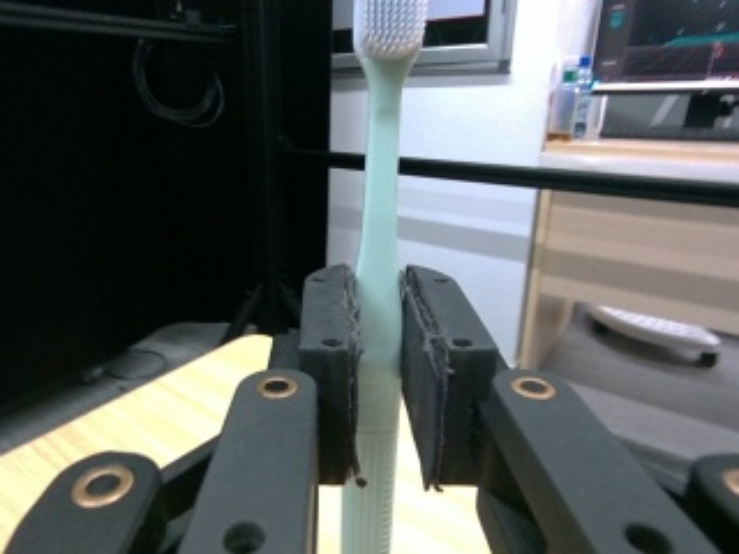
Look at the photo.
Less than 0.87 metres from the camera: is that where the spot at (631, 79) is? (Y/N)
N
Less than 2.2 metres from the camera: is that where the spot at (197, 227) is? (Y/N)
Y
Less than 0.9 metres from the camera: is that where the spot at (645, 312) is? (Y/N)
N
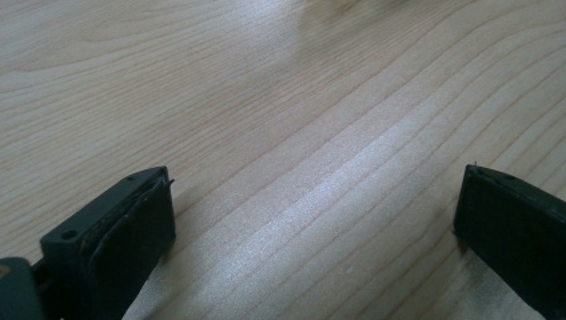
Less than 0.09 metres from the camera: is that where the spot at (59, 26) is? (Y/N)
N
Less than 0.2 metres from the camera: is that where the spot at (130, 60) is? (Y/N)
Y
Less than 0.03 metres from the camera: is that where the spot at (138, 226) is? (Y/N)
N
